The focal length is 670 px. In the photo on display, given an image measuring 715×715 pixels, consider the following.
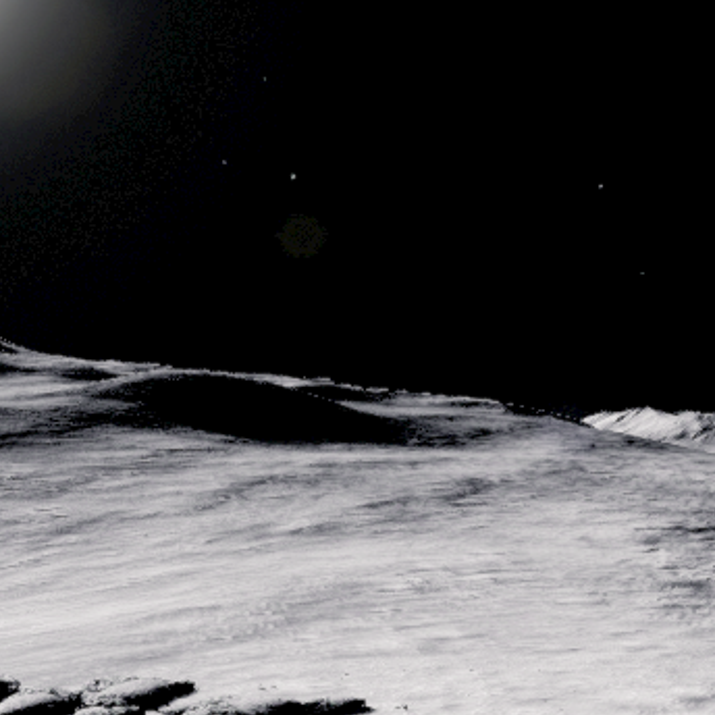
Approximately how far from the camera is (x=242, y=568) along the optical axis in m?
30.2

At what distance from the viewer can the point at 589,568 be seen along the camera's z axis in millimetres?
27749

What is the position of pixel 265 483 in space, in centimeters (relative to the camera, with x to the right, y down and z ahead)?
(-761, 1087, 5851)

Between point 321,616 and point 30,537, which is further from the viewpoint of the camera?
point 30,537

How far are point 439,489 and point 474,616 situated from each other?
124 ft

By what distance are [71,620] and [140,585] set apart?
584 cm

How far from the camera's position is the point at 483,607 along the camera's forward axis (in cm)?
1985

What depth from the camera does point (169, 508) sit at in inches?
1929

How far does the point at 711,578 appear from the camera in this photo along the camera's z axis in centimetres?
2581

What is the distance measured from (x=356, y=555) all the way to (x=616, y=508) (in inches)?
1016

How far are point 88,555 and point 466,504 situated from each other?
25.4 m

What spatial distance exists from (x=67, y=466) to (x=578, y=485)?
48.5m

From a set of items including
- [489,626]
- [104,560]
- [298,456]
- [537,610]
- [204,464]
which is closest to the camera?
[489,626]

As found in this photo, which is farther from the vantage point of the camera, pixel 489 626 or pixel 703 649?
pixel 489 626

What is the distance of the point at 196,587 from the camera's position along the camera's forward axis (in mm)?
26769

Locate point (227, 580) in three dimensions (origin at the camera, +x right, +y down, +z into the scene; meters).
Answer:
(-5.01, 8.93, 27.53)

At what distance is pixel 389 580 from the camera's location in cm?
2574

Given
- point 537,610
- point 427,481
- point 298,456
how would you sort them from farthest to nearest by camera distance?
point 298,456
point 427,481
point 537,610

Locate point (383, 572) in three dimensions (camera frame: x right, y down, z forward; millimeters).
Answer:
(1192, 8814, 27578)

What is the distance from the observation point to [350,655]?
14.4m

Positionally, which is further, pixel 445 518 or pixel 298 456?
pixel 298 456

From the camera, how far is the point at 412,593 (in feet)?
75.5

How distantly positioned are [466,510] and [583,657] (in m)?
33.7
